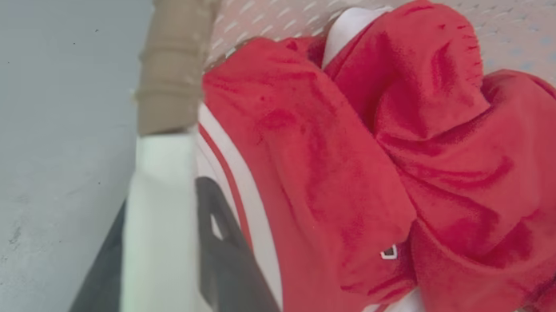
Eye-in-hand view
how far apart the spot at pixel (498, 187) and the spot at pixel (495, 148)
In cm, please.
2.1 cm
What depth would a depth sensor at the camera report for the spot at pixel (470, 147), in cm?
23.4 cm
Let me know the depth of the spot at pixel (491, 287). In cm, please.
25.7 cm
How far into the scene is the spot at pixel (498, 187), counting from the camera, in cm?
23.9 cm
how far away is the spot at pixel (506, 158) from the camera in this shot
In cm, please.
24.2 cm
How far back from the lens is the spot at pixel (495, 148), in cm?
23.8 cm
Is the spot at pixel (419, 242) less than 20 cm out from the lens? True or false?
False
